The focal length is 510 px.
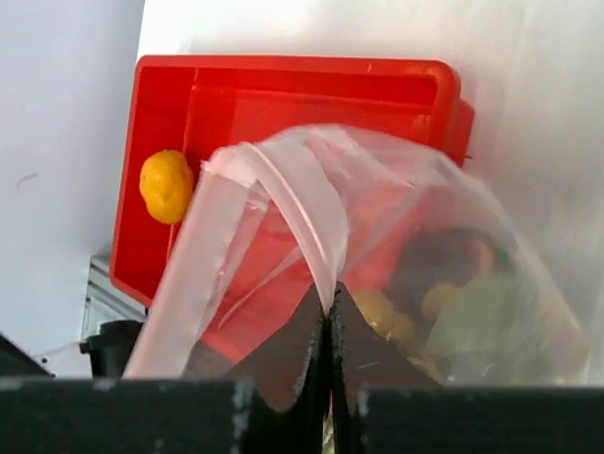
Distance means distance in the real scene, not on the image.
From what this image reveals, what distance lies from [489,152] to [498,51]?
8.4 cm

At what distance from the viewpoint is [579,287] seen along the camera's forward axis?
14.69 inches

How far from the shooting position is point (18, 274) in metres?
0.770

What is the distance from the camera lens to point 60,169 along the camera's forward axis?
0.780m

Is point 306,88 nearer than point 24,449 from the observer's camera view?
No

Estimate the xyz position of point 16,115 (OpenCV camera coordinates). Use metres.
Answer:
(-0.394, -0.154, 0.724)

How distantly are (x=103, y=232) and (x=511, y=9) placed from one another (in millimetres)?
685

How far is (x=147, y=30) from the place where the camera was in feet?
2.608

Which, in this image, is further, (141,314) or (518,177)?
(141,314)

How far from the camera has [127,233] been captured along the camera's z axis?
2.157ft

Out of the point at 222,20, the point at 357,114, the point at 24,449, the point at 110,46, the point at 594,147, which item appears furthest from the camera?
the point at 110,46

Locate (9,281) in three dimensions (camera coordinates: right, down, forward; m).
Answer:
(-0.427, 0.079, 0.762)

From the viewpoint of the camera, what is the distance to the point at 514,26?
16.35 inches

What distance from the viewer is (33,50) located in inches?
28.39

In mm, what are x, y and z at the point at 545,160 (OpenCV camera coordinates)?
(194, -54, 395)

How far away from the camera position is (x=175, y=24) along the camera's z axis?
0.743 m

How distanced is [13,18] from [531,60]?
65.3 centimetres

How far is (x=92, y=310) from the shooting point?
0.857 meters

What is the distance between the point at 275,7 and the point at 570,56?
1.142ft

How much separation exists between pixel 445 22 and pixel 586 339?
0.967 feet

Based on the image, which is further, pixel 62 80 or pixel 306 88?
pixel 62 80

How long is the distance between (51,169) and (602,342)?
2.424ft

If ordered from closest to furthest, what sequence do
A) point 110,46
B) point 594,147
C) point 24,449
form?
point 24,449 < point 594,147 < point 110,46
